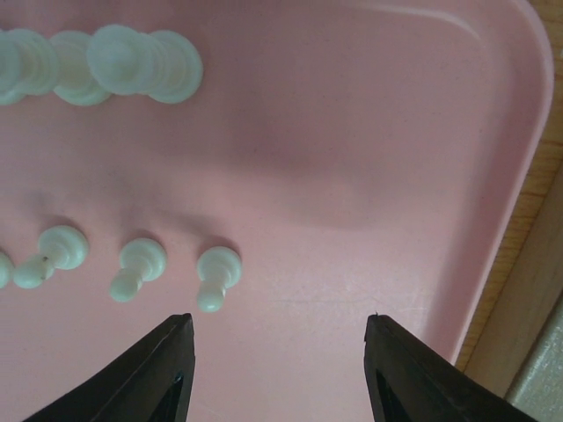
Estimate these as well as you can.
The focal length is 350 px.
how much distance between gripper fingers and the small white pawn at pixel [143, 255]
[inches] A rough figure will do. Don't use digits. Two inches.
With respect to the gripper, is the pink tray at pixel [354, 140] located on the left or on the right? Right.
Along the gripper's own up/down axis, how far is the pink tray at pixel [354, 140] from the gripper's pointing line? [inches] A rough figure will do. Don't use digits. Two inches up.
